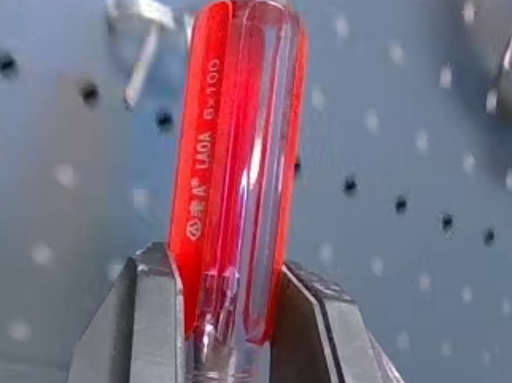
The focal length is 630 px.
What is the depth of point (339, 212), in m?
0.217
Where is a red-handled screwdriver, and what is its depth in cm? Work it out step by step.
Position in the image: (236, 193)
Edge pixels: (172, 220), (287, 233)
Size in the image = √((287 − 172)² + (233 − 220)²) = 116 px
Real size ≈ 3.3 cm
Distance from the camera = focal length × real size ÷ size in the image = 630 × 3.3 ÷ 116 = 17.9 cm
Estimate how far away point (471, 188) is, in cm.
23.6
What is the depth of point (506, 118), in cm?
23.8
